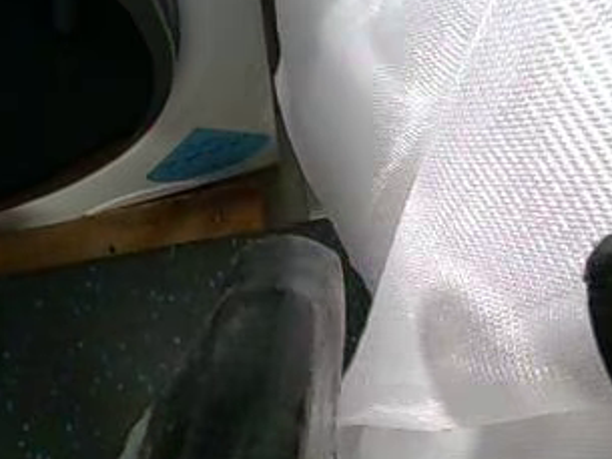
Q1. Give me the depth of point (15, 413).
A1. 658 mm

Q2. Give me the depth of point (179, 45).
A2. 441 mm

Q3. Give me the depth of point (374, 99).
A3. 206 mm

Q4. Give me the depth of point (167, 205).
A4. 745 mm

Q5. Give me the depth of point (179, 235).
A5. 734 mm

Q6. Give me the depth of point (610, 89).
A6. 104 mm

